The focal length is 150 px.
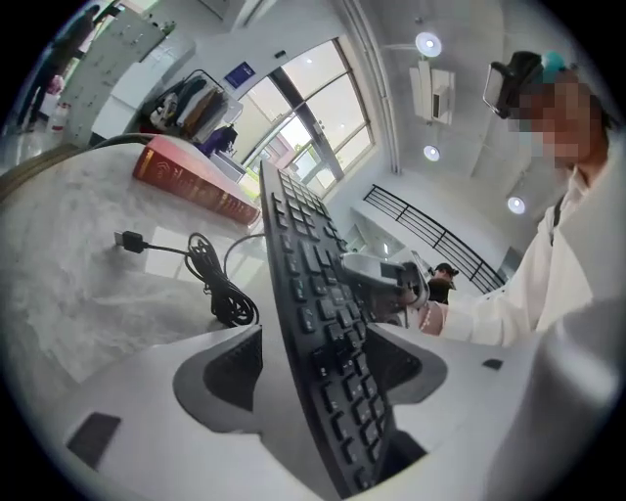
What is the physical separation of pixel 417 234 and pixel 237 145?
5343mm

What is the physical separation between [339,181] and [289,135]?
7.330 ft

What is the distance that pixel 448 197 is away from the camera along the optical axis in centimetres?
390.2

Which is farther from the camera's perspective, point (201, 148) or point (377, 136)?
point (377, 136)

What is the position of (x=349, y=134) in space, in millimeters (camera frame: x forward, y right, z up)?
(3632, 1019, 3509)

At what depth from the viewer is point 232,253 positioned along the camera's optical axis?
207mm

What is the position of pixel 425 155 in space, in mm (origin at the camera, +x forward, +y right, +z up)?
(3424, 3411, 3020)

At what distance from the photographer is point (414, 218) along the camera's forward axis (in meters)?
4.331

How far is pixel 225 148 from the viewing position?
72.30 inches

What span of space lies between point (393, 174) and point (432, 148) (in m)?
1.987

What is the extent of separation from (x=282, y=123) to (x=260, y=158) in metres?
0.884

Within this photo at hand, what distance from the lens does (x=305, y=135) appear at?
3017mm

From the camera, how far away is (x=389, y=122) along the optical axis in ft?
10.710

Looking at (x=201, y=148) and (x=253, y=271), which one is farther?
(x=201, y=148)

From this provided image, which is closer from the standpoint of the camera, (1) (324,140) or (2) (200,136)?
(2) (200,136)

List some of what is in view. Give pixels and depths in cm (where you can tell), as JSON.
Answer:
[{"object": "red hardback book", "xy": [195, 186], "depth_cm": 20.0}, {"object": "black rubbery cable", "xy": [220, 289]}, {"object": "keyboard", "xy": [314, 274]}]

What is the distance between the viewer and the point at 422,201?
4.315 metres

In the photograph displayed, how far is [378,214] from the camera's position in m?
4.813
